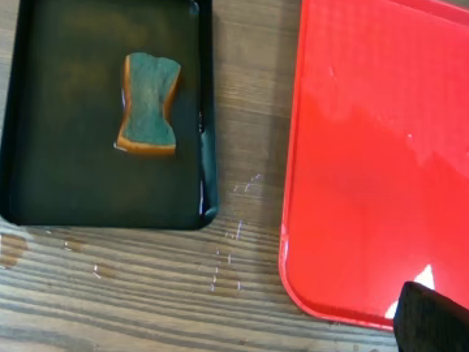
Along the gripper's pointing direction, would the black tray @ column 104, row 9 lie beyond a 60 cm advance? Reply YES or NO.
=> NO
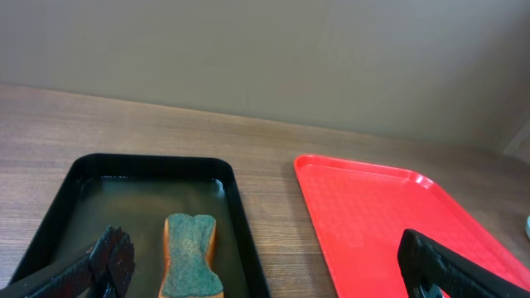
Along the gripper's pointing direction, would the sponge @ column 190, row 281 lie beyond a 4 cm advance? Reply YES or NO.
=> YES
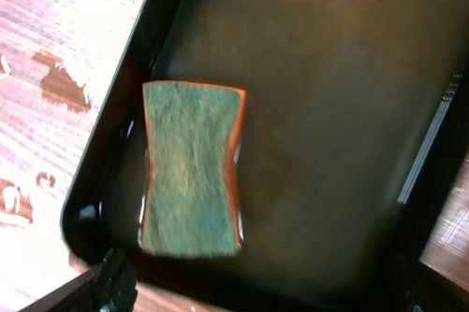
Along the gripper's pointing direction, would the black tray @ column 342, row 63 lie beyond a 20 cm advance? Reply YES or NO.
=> NO
